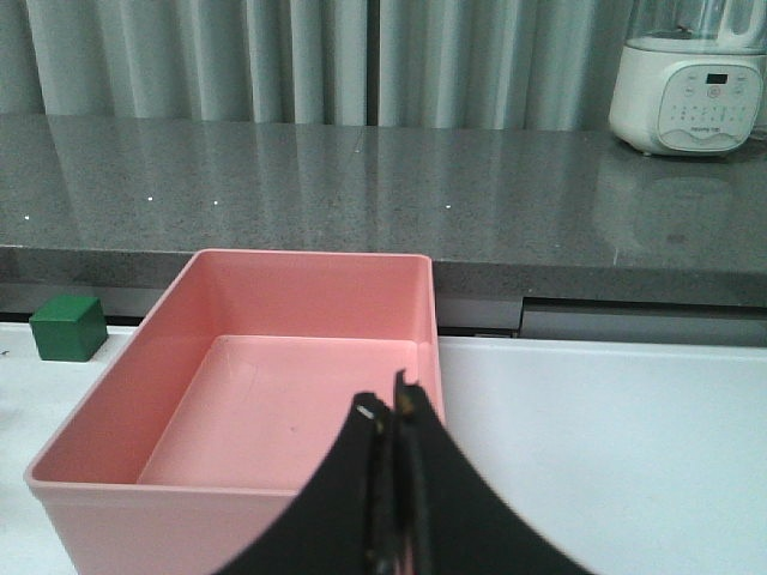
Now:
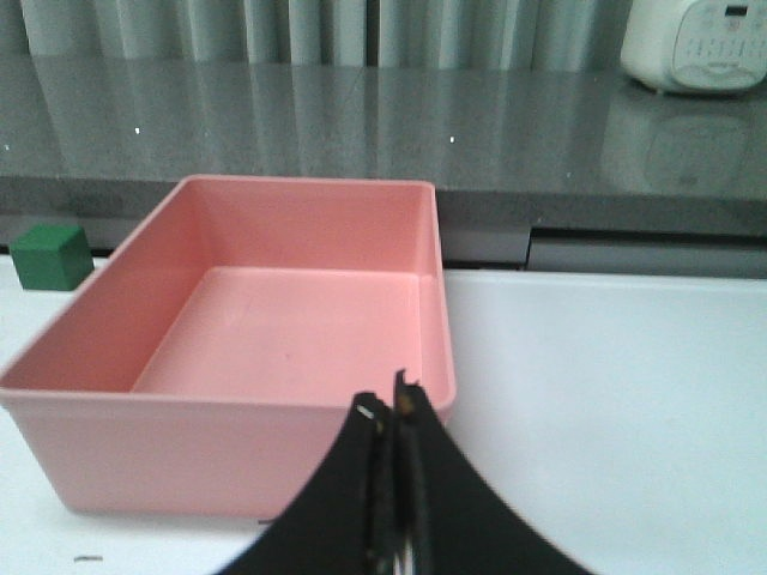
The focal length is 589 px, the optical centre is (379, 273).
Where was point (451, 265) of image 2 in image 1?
[446, 332]
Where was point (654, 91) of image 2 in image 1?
[642, 153]
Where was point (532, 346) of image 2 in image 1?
[525, 416]
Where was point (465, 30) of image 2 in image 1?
[461, 91]
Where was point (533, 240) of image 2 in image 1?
[526, 308]
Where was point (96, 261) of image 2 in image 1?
[110, 330]
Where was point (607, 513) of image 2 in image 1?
out of view
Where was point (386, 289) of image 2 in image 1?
[386, 356]
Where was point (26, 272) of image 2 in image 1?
[45, 343]
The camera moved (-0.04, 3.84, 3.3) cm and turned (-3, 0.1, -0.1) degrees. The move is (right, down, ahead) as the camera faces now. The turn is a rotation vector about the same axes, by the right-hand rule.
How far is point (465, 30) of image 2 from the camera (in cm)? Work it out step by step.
Match in image 1: (461, 91)
Lens distortion: small
Without the rotation = (461, 91) rotated by (3, -0.1, 0.1) degrees = (462, 57)
Parallax in y = 57 - 30 = 27 px
Pixels from centre = 57 - 273 = -216 px
Depth = (focal length * move down - pixels from centre * move ahead) / parallax = (589 * 3.84 - (-216) * 3.3) / 27 = (2261.76 - (-712.8)) / 27 = 2974.56 / 27 = 110.2 cm
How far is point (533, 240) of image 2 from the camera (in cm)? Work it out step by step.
Match in image 1: (526, 308)
Lens distortion: small
Without the rotation = (526, 308) rotated by (3, -0.1, 0.1) degrees = (525, 277)
Parallax in y = 277 - 240 = 37 px
Pixels from centre = 277 - 273 = 4 px
Depth = (focal length * move down - pixels from centre * move ahead) / parallax = (589 * 3.84 - 4 * 3.3) / 37 = (2261.76 - 13.2) / 37 = 2248.56 / 37 = 60.8 cm
